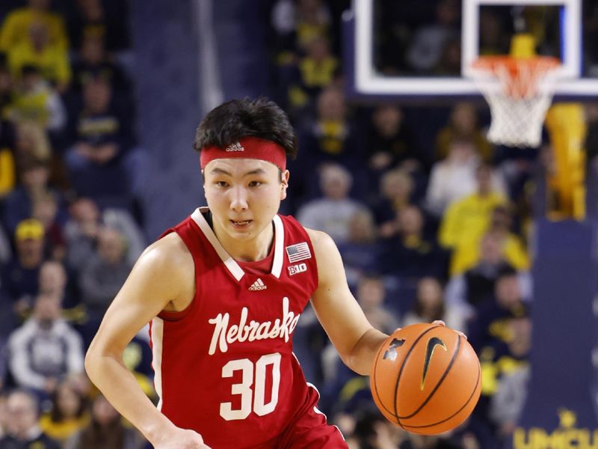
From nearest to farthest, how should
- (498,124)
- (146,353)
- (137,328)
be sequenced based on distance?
(137,328) < (498,124) < (146,353)

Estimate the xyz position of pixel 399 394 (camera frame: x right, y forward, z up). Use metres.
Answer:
(0.36, 7.79, -0.61)

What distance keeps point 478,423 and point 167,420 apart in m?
8.43

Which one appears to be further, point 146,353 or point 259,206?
point 146,353

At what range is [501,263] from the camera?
55.5 ft

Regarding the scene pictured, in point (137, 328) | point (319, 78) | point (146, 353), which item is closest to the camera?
point (137, 328)

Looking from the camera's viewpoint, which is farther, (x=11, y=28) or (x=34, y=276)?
(x=11, y=28)

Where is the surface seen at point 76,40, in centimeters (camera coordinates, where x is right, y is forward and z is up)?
(-226, 2209, 187)

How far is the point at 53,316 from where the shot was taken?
16.5 meters

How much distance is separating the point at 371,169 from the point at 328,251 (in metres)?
11.0

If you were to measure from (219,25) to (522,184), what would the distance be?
368cm

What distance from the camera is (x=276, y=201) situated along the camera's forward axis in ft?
24.6

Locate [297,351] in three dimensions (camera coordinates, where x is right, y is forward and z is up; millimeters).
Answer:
(-9, 16656, -972)

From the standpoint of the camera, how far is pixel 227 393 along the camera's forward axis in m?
7.70

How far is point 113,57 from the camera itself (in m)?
21.8

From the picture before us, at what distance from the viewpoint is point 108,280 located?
1748 cm

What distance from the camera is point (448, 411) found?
306 inches

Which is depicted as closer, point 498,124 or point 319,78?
point 498,124

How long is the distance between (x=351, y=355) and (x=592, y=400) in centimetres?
530

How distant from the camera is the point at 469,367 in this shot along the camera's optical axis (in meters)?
7.83

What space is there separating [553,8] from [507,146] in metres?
5.47

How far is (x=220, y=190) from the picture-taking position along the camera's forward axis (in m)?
7.37

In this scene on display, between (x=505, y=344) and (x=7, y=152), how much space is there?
5.65m
